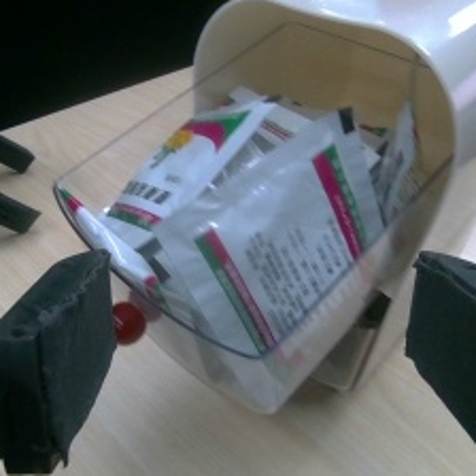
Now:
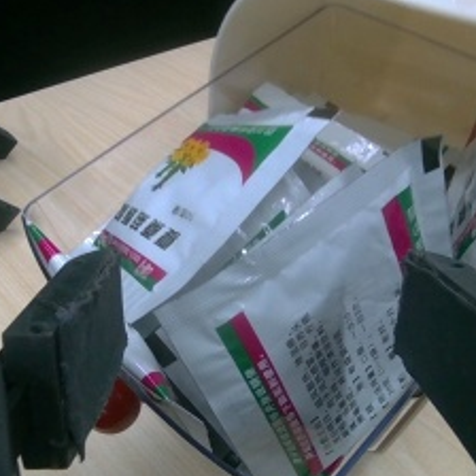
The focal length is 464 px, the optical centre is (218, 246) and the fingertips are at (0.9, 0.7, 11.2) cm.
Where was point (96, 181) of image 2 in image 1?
[106, 167]
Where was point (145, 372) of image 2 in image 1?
[145, 276]
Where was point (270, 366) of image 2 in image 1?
[234, 268]
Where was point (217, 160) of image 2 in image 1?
[198, 141]
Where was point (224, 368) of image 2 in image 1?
[201, 269]
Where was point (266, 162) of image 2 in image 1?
[233, 137]
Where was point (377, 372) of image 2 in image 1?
[319, 283]
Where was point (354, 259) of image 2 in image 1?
[293, 195]
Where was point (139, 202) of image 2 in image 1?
[140, 177]
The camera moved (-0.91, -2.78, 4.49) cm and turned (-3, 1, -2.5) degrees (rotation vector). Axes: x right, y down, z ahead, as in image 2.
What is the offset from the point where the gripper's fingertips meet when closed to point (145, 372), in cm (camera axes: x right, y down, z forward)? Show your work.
In image 1: (145, 276)
Lens distortion: small
Corrected for the turn = (145, 276) rotated by (3, -1, 2.5) degrees = (136, 248)
Disparity in y = 248 - 372 = -124 px
Pixels from centre = 248 - 246 = 2 px
Depth = (focal length · move down - pixels from centre · move ahead) / disparity = (464 · (-2.78) - 2 · 4.49) / (-124) = (-1289.92 - 8.98) / (-124) = -1298.9 / (-124) = 10.5 cm
Right of the camera = (x - centre x) · depth / focal length = (145 - 218) · 10.5 / 464 = -1.7 cm
Down from the camera = (y - centre y) · depth / focal length = (372 - 246) · 10.5 / 464 = 2.9 cm
Offset = (right, down, depth) - fingertips = (-1.7, 2.9, 10.5) - (0.9, 0.7, 11.2) = (-2.6, 2.2, -0.7) cm
Between the fingers? no
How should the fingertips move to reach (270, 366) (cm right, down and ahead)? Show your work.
In image 1: (234, 268)
Lens distortion: small
Corrected for the turn = (234, 268) rotated by (3, -1, 2.5) degrees = (225, 244)
Disparity in y = 244 - 366 = -122 px
Pixels from centre = 244 - 246 = -2 px
Depth = (focal length · move down - pixels from centre · move ahead) / disparity = (464 · (-2.78) - (-2) · 4.49) / (-122) = (-1289.92 - (-8.98)) / (-122) = -1280.94 / (-122) = 10.5 cm
Right of the camera = (x - centre x) · depth / focal length = (270 - 218) · 10.5 / 464 = 1.2 cm
Down from the camera = (y - centre y) · depth / focal length = (366 - 246) · 10.5 / 464 = 2.7 cm
Offset = (right, down, depth) - fingertips = (1.2, 2.7, 10.5) - (0.9, 0.7, 11.2) = (0.3, 2.0, -0.7) cm
Between the fingers? maybe
